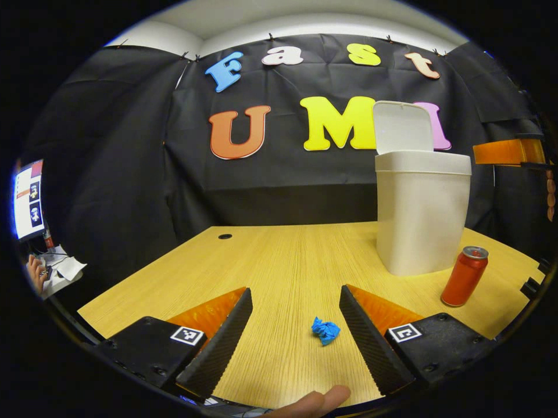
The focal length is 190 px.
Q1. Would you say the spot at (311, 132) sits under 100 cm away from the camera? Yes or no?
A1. yes

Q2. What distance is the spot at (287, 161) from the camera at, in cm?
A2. 71.3 cm from the camera.

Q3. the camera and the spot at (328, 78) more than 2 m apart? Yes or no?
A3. no

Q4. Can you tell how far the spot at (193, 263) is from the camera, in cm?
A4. Roughly 41.6 cm from the viewpoint.

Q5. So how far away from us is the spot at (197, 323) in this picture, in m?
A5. About 0.084 m from the camera.

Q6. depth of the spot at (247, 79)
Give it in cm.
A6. It's about 68.4 cm away.

